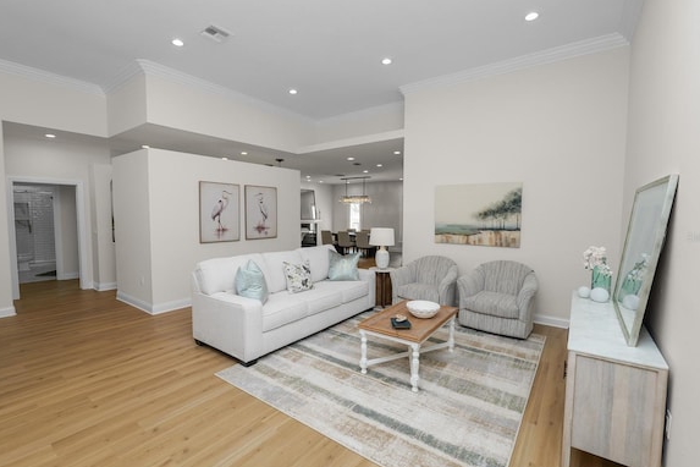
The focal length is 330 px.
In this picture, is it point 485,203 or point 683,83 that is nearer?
point 683,83

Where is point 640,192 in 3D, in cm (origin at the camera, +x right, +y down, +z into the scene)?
(227, -32, 269)

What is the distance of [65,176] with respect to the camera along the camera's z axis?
586 cm

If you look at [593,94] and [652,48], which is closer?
[652,48]

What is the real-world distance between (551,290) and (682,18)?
3.09m

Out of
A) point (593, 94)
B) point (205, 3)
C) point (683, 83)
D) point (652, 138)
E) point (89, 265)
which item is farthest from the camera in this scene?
point (89, 265)

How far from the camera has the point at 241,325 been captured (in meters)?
3.02

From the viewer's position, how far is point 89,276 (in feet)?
20.5

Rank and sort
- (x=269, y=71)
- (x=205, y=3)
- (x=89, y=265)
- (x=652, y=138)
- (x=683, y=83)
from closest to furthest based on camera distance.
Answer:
1. (x=683, y=83)
2. (x=652, y=138)
3. (x=205, y=3)
4. (x=269, y=71)
5. (x=89, y=265)

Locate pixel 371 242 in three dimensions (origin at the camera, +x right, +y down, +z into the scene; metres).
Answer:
(0.34, 0.15, 5.22)

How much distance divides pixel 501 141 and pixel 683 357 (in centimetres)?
345

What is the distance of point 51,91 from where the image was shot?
4719mm

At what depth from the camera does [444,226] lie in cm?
493

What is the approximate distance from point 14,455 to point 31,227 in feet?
28.5

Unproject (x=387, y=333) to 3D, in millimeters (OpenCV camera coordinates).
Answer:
(313, 834, 2787)

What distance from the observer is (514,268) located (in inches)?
168

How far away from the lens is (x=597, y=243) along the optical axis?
3.97 meters

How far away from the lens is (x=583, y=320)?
2.30 m

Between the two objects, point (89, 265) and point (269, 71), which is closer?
point (269, 71)

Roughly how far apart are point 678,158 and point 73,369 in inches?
187

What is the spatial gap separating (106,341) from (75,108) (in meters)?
3.67

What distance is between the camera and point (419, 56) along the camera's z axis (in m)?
4.28

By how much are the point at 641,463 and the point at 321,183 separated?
12.8 metres
